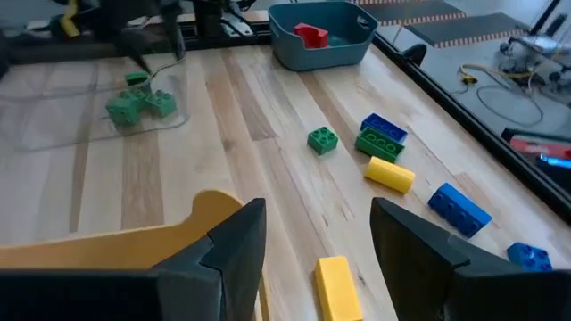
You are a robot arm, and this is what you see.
(1) If the gripper must move away from the blue block @ (455, 208), should it shift left or right in this view?
Solution: Left
(2) If the image were flipped left-to-right, on which side of the blue block @ (455, 208) would the green brick @ (322, 138) be, right or left?
Solution: Right
(3) If the gripper moved sideways into the yellow cylinder @ (385, 173), which side of the gripper, right or left, would trail behind the contact, as the camera sees it?
Solution: Left
